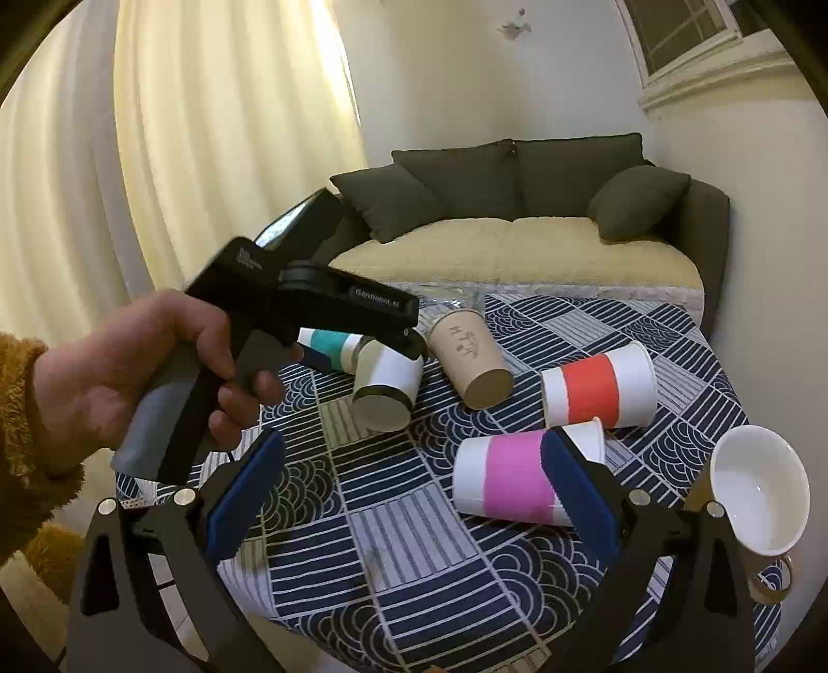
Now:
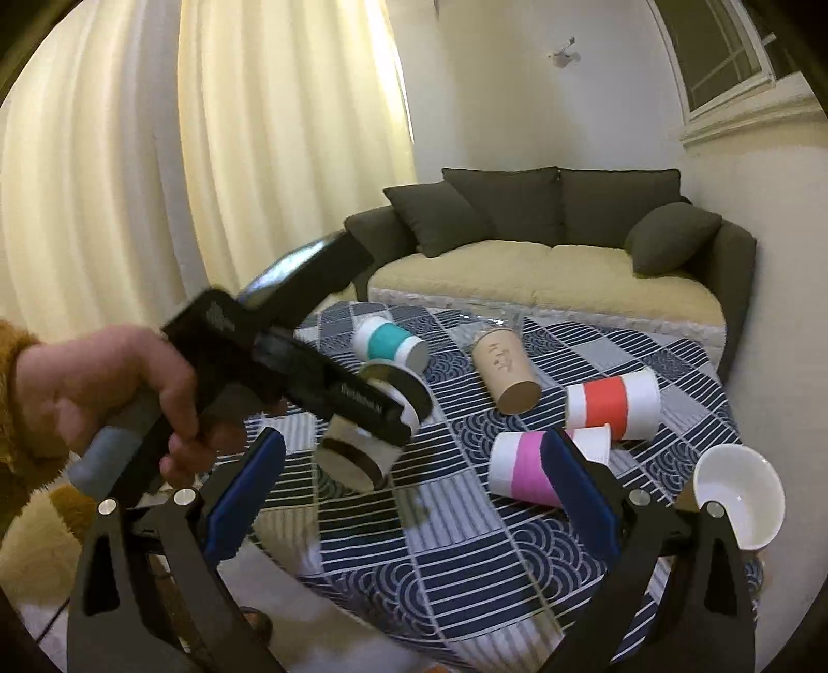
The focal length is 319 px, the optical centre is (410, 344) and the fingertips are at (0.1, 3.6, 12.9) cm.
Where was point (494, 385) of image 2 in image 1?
[459, 375]
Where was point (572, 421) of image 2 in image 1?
[552, 410]
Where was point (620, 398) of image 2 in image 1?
[607, 380]
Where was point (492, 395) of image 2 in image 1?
[456, 388]
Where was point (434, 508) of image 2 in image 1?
[395, 534]
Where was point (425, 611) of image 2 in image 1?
[395, 660]
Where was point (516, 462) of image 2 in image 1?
[487, 472]
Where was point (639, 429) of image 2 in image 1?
[633, 415]
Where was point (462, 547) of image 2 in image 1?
[432, 582]
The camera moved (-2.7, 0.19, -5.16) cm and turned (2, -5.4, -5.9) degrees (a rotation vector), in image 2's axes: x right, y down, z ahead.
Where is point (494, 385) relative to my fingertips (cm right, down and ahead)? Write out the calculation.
Same point in image 1: (459, 375)
Lens distortion: too large to triangulate
Depth ~ 33.2 cm
Right of the camera ~ 9.0 cm
Down from the camera ~ 4.4 cm
Offset = (right, down, depth) - fingertips = (9.0, 4.4, 33.2) - (0.1, 3.6, 12.9) = (8.9, 0.8, 20.3) cm
Would closing now pinch that exact spot? no
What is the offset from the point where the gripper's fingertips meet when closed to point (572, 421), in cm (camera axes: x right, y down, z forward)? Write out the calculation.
Same point in image 1: (552, 410)
Lens distortion: large, but it has little effect on this depth
Without the rotation = (552, 410) rotated by (-2, 5.4, 5.9) degrees = (582, 442)
Parallax in y = 442 - 421 = 21 px
Pixels from centre = 442 - 344 = 98 px
Depth = (focal length * move down - pixels from centre * move ahead) / parallax = (319 * 0.19 - 98 * (-5.16)) / 21 = (60.61 - (-505.68)) / 21 = 566.29 / 21 = 27.0 cm
Right of the camera ~ 15.5 cm
Down from the camera ~ 7.3 cm
Offset = (right, down, depth) - fingertips = (15.5, 7.3, 27.0) - (0.1, 3.6, 12.9) = (15.4, 3.7, 14.1) cm
Would closing now pinch that exact spot? no
